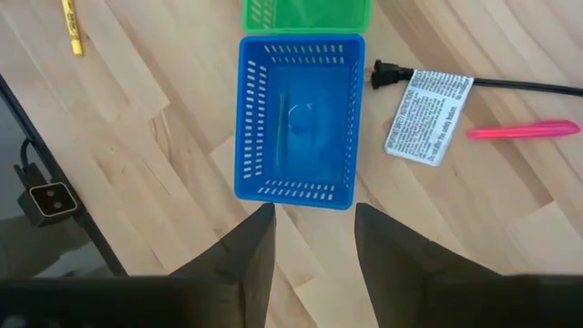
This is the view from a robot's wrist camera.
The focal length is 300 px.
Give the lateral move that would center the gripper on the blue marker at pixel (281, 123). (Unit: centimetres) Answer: 1.9 cm left
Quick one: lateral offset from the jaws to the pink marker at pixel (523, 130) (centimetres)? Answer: 21.0 cm right
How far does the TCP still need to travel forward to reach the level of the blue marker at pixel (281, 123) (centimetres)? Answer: ~23.0 cm
